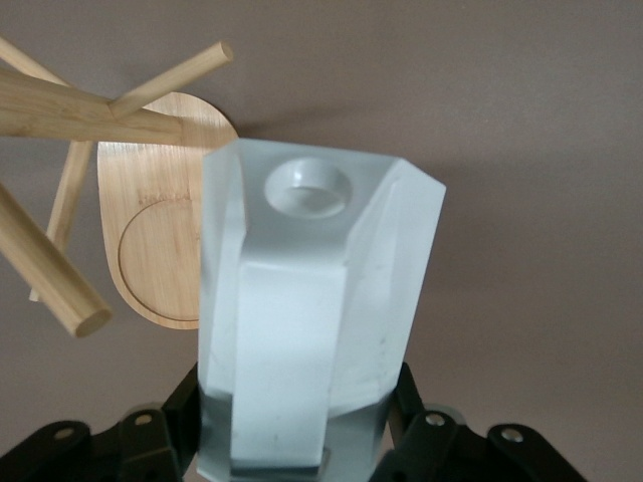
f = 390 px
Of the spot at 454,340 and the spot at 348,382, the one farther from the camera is the spot at 454,340.
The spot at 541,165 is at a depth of 38 centimeters.
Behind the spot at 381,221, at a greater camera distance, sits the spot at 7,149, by 24 centimeters.
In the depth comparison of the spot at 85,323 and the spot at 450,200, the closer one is the spot at 85,323.
